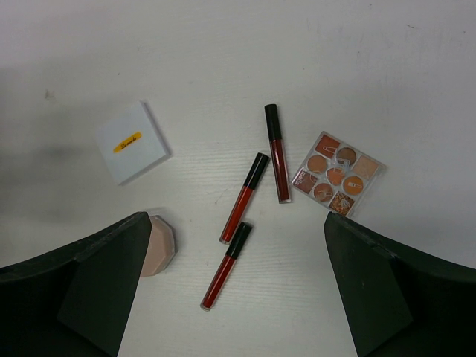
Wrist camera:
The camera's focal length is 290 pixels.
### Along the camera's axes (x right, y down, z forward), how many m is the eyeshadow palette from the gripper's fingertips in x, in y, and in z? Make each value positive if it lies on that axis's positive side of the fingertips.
(0.100, -0.024, 0.141)

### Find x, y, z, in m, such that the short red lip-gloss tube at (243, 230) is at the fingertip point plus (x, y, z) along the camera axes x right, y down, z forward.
(0.009, 0.035, 0.157)

